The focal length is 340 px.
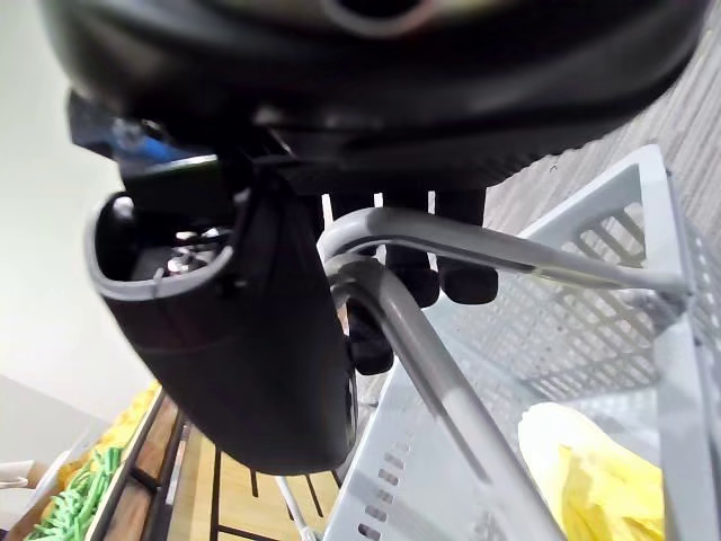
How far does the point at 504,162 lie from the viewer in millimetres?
69

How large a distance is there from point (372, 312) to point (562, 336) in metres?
0.282

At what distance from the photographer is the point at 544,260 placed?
0.371ft

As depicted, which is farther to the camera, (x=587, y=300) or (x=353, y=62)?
(x=587, y=300)

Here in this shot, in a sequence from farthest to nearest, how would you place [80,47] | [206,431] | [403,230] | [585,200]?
[585,200]
[403,230]
[206,431]
[80,47]

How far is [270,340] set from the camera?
2.36 inches

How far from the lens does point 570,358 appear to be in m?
0.312

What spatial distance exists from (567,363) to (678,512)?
0.737 feet

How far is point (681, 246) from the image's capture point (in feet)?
0.514

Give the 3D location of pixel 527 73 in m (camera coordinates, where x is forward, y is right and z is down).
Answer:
(0.050, 0.023, -0.029)

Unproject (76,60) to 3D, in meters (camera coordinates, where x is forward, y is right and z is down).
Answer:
(0.046, -0.040, -0.029)

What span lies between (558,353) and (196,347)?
34.2cm

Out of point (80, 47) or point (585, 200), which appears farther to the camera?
point (585, 200)

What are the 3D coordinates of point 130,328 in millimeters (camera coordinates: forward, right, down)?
(54, -38, 9)

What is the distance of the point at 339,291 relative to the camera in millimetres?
89

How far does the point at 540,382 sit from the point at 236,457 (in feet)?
1.139

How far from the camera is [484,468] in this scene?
0.252ft

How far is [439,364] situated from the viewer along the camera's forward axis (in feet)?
0.274

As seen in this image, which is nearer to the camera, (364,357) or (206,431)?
(206,431)

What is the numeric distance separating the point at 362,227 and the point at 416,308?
2.6 centimetres

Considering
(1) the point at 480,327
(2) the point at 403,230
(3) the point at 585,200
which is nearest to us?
(2) the point at 403,230

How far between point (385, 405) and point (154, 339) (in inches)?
11.00

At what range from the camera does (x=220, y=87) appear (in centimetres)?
4.8
